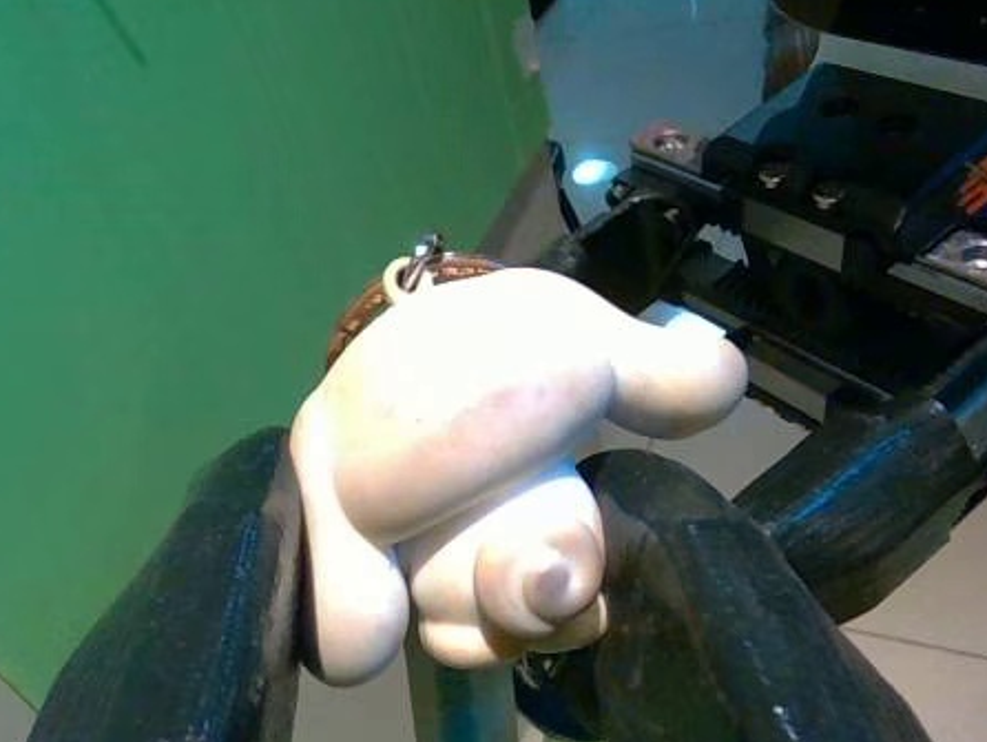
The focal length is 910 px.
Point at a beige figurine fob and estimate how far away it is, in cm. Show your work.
Position in the image: (479, 373)
Edges: (305, 403), (604, 549)
Apparent size = sqrt((604 - 305)^2 + (549 - 403)^2) = 333 px
True size: about 3.3 cm
Depth = focal length * true size / apparent size = 910 * 3.3 / 333 = 9.0 cm
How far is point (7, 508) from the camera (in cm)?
35.8
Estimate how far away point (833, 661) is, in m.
0.064
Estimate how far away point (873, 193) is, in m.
0.126
